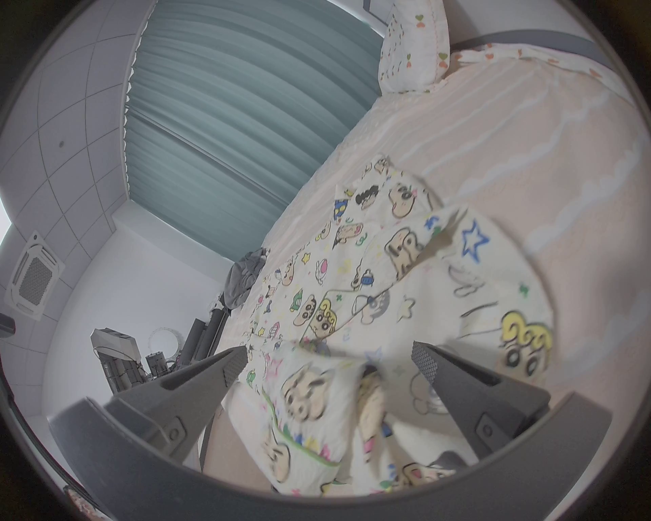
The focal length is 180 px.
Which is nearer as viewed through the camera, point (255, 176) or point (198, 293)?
point (255, 176)

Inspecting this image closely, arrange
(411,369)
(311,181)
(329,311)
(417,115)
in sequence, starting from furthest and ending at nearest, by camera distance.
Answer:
(311,181) > (417,115) > (329,311) > (411,369)

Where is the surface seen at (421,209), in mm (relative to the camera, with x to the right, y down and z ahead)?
(91, -48, 149)

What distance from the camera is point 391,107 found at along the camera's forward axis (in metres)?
0.466

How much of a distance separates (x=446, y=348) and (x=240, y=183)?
6.672 feet

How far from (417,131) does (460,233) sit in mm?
277

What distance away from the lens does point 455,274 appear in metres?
0.105

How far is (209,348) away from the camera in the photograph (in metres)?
2.065

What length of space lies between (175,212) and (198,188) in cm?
77.8

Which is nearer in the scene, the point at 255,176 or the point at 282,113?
the point at 282,113

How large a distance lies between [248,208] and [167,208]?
1454 millimetres

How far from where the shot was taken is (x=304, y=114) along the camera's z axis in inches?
44.95

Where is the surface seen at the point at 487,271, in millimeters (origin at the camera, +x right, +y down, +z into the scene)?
(97, 6, 82)

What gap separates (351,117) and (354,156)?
99.8 centimetres

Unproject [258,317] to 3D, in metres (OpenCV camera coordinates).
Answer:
(-0.195, 0.166, 0.481)

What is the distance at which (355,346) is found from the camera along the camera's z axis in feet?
0.529

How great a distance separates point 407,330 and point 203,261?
311.4 cm

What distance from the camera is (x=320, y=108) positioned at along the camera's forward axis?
3.580 feet

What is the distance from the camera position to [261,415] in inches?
8.69

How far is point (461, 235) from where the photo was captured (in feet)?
0.325

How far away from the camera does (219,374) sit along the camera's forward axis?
6.2cm

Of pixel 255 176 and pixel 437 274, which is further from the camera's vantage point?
pixel 255 176

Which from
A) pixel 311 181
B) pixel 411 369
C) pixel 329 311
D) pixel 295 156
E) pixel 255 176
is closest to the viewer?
pixel 411 369
